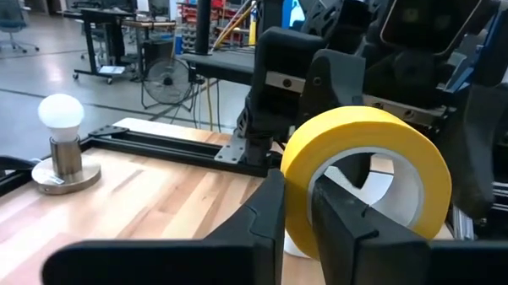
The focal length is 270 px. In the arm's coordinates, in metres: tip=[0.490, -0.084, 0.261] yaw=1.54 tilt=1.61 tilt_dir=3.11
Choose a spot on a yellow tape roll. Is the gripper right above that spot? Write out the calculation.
Yellow tape roll: at (353, 129)
Going straight down, the gripper lands at: (298, 183)
Gap right in the image: about 0.013 m
Gap up in the image: about -0.008 m, ignoring height (the point only appears above the landing spot because of the viewpoint)
Image right, in the arm's axes = (cos(yaw), sin(yaw)) = (cos(1.54), sin(1.54)) = (0.031, 1.000)
Image up, in the arm's axes = (-sin(yaw), cos(yaw)) = (-1.000, 0.031)
Move = gap right * image right + gap up * image up = 0.013 * (0.031, 1.000) + (-0.008) * (-1.000, 0.031) = (0.008, 0.013) m
New position = tip + move = (0.490, -0.084) + (0.008, 0.013) = (0.498, -0.071) m
Distance to move = sqrt(0.008^2 + 0.013^2) = 0.015 m
Lined up (within 0.02 m)? 0.015 < 0.02, so yes
